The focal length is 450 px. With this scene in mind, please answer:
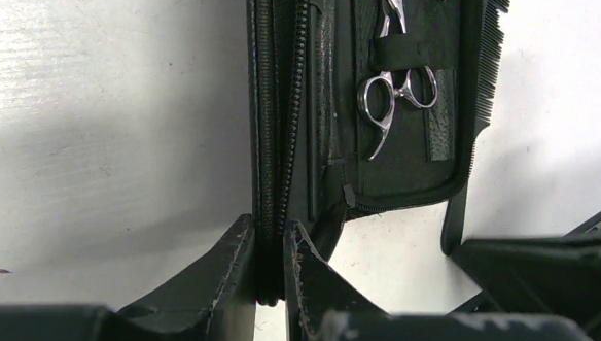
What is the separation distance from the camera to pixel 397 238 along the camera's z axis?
0.267 meters

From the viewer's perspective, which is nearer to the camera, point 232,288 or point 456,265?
point 232,288

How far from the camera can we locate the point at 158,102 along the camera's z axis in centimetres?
17.2

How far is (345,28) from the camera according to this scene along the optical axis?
207 mm

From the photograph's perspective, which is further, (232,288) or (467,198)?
(467,198)

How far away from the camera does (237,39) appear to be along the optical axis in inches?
7.51

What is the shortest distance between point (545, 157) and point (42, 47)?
1.214 ft

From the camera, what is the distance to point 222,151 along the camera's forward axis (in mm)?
191

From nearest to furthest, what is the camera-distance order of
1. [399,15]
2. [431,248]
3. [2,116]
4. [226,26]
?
[2,116] → [226,26] → [399,15] → [431,248]

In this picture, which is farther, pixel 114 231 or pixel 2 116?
pixel 114 231

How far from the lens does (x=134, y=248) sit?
171 millimetres

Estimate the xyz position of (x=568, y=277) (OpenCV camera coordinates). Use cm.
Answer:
(14.8, 5.9, 24.7)

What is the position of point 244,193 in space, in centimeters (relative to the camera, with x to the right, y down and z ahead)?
(-2.5, 1.0, 20.0)

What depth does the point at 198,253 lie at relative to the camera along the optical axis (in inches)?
7.40

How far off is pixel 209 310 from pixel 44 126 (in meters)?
0.112

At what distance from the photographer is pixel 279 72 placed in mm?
147

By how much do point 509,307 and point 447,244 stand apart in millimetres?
53

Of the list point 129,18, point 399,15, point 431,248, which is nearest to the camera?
point 129,18

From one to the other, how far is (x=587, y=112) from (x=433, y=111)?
253 millimetres

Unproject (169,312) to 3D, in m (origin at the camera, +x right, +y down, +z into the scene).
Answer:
(-0.021, 0.023, 0.071)

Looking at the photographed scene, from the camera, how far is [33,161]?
14.7 cm

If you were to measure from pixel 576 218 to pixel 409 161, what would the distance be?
0.898 ft

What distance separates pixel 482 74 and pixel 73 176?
25.2 cm
